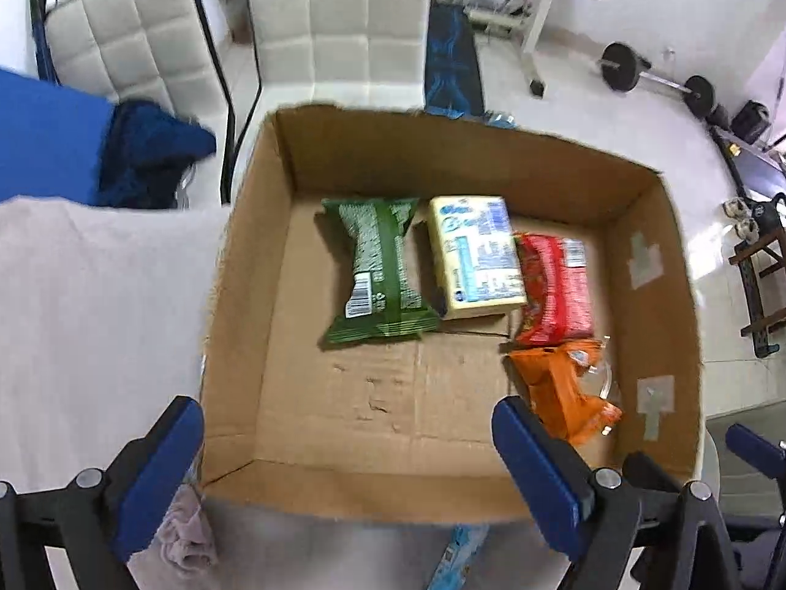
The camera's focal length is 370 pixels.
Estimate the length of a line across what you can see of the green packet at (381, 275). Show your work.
True size ≈ 11.3 cm
Edge pixels: (380, 199), (382, 337)
Size in pixels = sqrt((382 - 380)^2 + (337 - 199)^2) = 138 px
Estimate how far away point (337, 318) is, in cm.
29.1
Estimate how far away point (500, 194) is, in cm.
30.9
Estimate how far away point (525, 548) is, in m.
0.236
